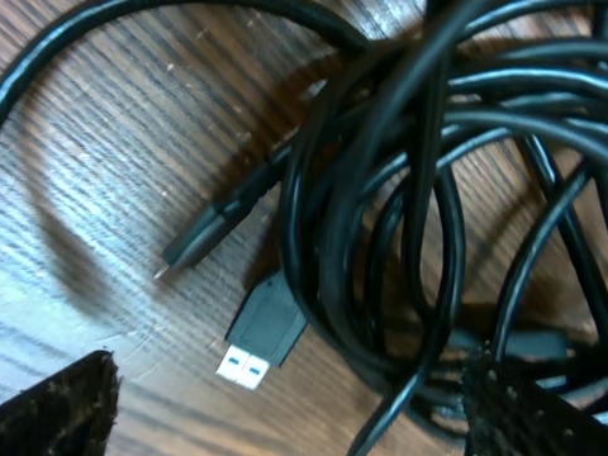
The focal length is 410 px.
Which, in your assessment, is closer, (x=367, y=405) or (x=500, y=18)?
(x=500, y=18)

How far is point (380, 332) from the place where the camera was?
4.46 inches

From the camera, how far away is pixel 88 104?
9.1 cm

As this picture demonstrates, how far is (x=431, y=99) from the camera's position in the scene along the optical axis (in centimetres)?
8.2

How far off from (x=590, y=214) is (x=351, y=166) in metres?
0.077

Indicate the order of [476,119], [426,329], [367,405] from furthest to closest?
1. [367,405]
2. [426,329]
3. [476,119]

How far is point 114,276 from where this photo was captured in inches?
4.26

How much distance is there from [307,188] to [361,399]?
0.079 m

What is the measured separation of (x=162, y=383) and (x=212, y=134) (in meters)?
0.077

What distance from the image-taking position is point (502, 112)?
0.273 feet

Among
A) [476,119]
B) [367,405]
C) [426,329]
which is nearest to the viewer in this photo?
[476,119]

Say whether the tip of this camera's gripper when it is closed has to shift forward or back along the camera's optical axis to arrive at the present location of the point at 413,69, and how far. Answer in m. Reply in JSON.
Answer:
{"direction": "back", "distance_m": 0.019}

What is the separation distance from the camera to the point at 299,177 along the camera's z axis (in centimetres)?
8.8

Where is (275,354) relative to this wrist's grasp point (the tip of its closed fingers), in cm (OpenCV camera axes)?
(-0.5, 0.3, 2.4)

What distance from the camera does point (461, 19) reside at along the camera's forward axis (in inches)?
2.96

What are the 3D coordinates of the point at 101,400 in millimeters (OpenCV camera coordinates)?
(-44, 37, 87)

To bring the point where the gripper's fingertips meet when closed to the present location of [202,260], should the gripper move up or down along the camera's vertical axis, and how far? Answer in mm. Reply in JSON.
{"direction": "up", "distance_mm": 25}

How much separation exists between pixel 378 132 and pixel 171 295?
71 mm

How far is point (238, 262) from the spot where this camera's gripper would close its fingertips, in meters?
0.032

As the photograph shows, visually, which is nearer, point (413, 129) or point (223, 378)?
point (413, 129)

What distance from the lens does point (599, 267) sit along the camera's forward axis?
0.121 meters

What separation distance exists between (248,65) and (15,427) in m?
0.080

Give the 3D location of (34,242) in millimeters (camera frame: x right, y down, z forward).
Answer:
(-69, 4, 103)

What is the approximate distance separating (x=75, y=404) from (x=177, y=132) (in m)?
0.061

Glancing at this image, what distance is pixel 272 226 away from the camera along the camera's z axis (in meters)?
0.107

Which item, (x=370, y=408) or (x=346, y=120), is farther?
(x=370, y=408)

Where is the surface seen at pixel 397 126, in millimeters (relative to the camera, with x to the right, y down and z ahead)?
(20, -22, 88)
